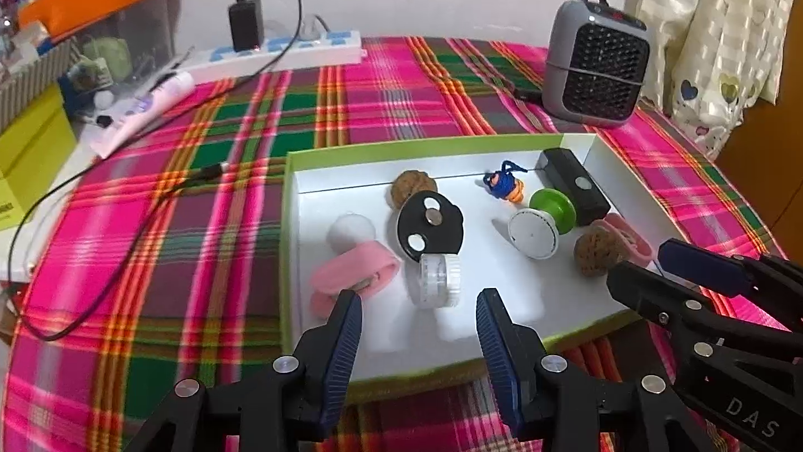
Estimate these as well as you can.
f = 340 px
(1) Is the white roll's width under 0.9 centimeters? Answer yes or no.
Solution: no
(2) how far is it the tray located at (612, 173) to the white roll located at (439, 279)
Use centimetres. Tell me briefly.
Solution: The distance is about 17.7 centimeters.
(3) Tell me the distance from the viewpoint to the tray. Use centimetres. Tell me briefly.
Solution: 24.0 centimeters, roughly.
